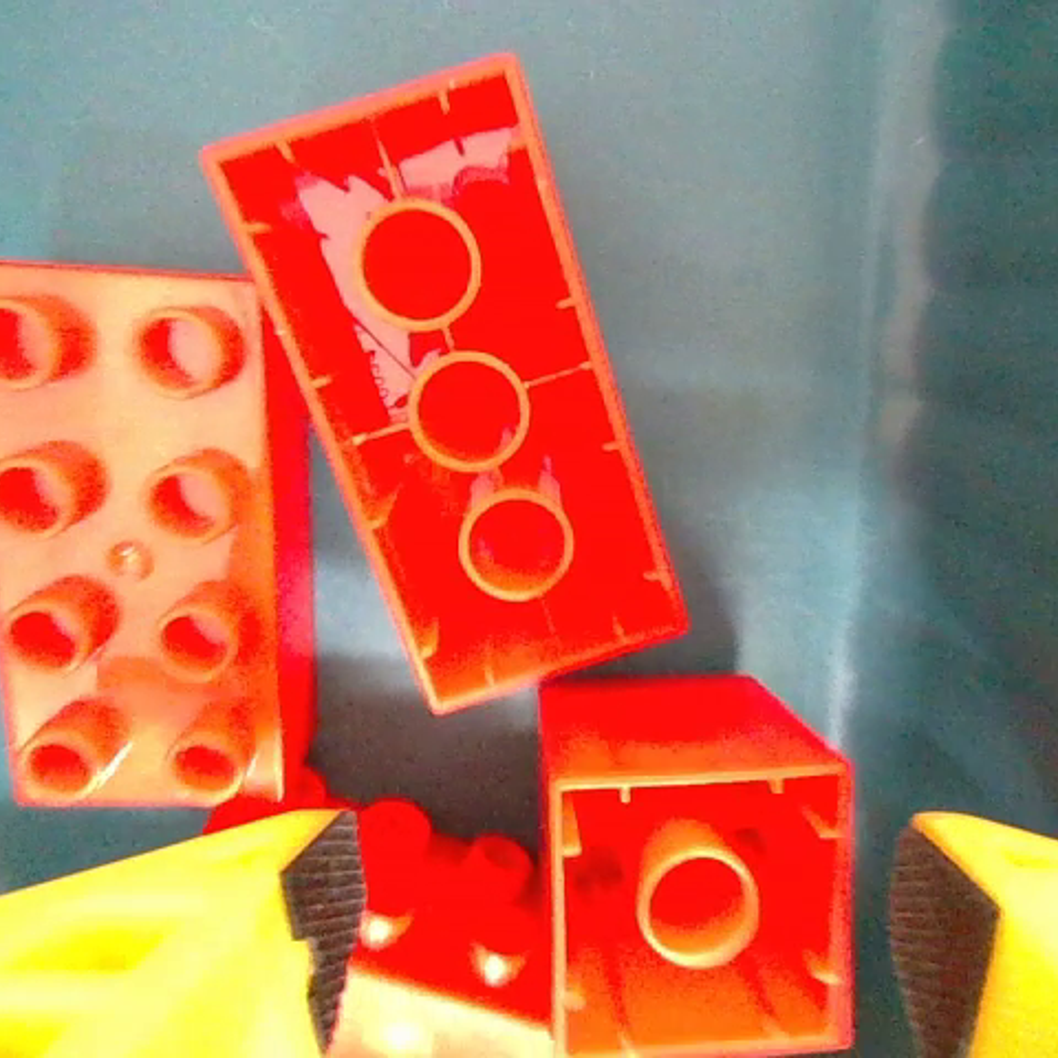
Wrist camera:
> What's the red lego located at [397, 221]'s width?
3.0 cm
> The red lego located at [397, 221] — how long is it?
6.1 cm
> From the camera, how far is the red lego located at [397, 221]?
8.2 cm
